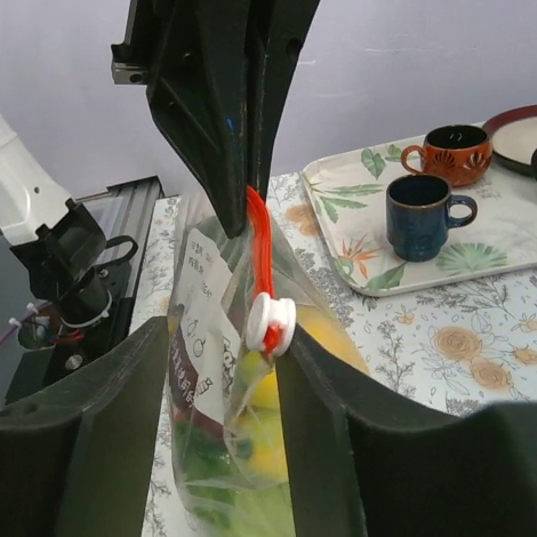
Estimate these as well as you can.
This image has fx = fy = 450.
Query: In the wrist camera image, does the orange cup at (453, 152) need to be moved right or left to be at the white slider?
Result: left
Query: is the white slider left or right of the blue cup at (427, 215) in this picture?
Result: left
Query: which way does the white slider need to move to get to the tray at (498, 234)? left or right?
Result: right
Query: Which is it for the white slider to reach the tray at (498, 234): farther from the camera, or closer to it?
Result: farther
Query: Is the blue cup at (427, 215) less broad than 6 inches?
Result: yes
